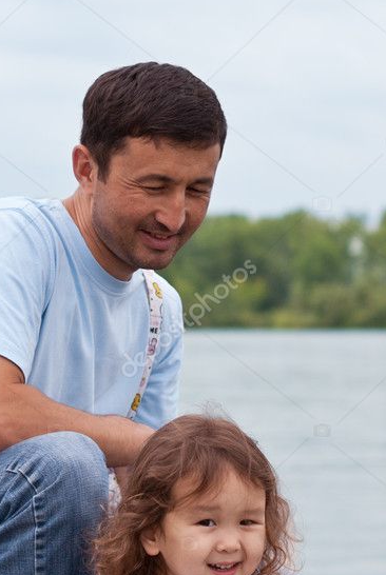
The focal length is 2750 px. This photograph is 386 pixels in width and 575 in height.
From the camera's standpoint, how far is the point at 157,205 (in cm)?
599

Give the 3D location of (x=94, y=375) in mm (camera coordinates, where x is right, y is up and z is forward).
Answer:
(-228, -204, 6353)

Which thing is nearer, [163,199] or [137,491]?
[137,491]

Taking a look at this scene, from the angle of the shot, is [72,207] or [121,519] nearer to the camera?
[121,519]

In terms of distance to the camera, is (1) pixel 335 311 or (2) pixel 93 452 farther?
(1) pixel 335 311

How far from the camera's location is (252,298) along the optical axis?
49.0 meters

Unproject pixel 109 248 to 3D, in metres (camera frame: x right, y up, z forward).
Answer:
(-0.19, 0.09, 6.19)

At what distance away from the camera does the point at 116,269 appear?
6276 millimetres

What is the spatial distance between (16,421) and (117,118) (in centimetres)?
85

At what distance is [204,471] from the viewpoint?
192 inches

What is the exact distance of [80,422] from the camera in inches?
224

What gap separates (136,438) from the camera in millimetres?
5769

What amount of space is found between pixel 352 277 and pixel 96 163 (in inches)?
1762

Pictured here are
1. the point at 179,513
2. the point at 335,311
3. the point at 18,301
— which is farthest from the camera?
the point at 335,311

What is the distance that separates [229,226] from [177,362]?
124 ft

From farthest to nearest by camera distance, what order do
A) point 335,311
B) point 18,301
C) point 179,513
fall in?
point 335,311, point 18,301, point 179,513

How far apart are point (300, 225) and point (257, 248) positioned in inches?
277

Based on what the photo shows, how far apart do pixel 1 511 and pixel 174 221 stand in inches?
39.5

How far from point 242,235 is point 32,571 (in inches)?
1520

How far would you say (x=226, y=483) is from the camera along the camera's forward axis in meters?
4.87

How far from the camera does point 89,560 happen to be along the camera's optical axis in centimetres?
519

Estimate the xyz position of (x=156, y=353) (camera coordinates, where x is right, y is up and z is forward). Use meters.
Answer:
(-0.09, -0.16, 6.72)

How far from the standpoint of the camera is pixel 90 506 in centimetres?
521
